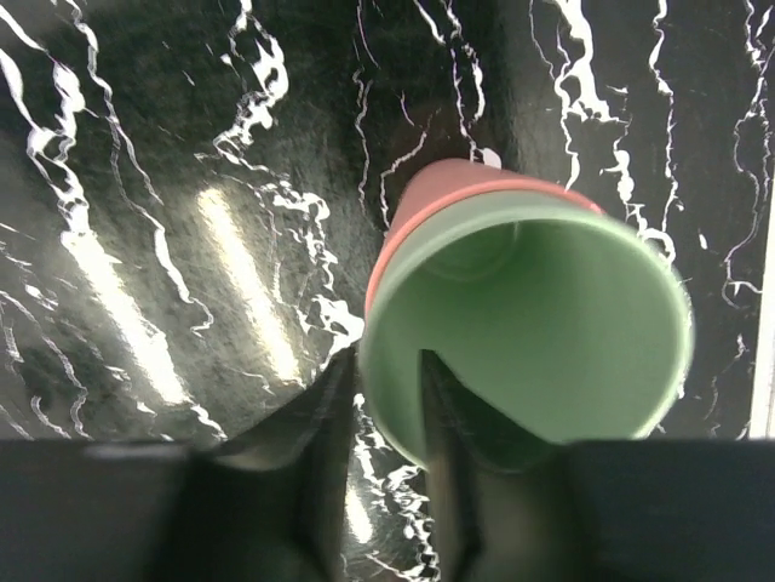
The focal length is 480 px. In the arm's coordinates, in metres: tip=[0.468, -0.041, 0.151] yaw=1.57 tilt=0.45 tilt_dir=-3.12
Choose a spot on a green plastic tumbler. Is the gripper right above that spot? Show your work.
Green plastic tumbler: pixel (555, 314)
Going straight down, the gripper lands at: (386, 358)
Offset right in the image ≈ 0.067 m
Offset up in the image ≈ -0.008 m (measured parallel to the ground, though from here the point appears above the landing spot)
Image right, in the arm's axes = (cos(yaw), sin(yaw)) = (cos(1.57), sin(1.57)) = (0.001, 1.000)
Image up, in the arm's axes = (-sin(yaw), cos(yaw)) = (-1.000, 0.001)
Move = offset right × image right + offset up × image up = 0.067 × (0.001, 1.000) + (-0.008) × (-1.000, 0.001) = (0.008, 0.067) m
Target = tip + move = (0.468, -0.041) + (0.008, 0.067) = (0.476, 0.026) m
Length of the move = √(0.008² + 0.067²) = 0.067 m
Lined up (within 0.02 m)? 0.067 ≥ 0.02, so no
